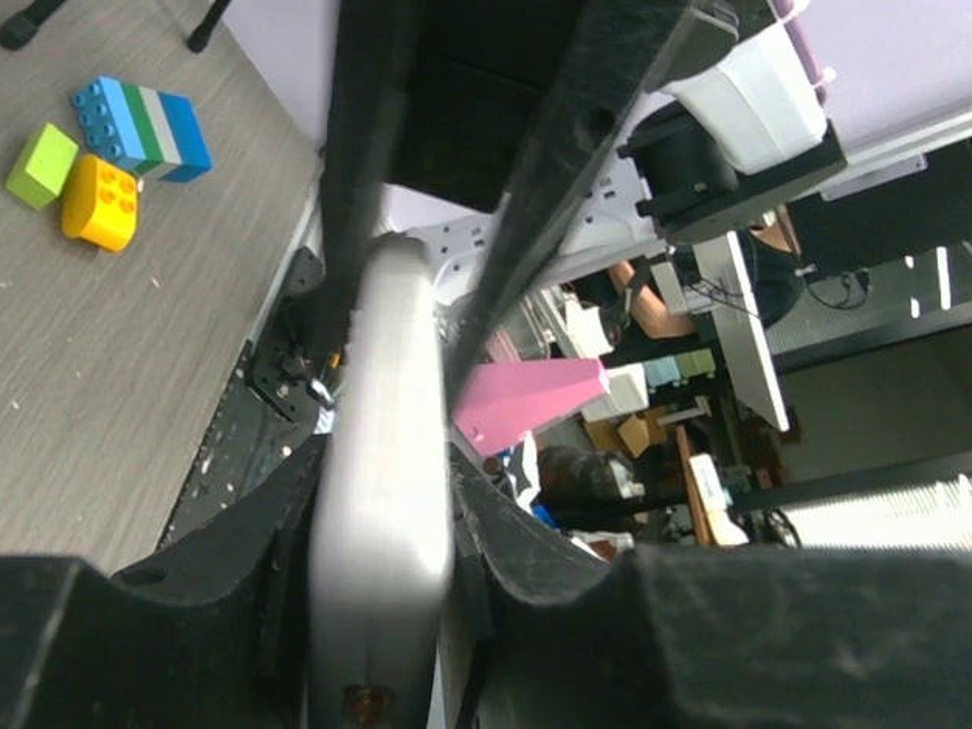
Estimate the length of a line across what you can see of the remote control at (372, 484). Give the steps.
True span ≈ 1.7 cm
Edges: (320, 484), (448, 484)
Span in pixels = 448 - 320 = 128 px
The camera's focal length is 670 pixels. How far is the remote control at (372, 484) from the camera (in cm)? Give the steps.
Depth = focal length × true span / span in pixels = 670 × 1.7 / 128 = 8.9 cm
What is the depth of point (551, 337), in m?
1.502
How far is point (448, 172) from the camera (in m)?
0.204
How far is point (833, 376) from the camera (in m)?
4.764
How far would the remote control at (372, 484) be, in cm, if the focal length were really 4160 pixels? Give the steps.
Depth = focal length × true span / span in pixels = 4160 × 1.7 / 128 = 55.2 cm
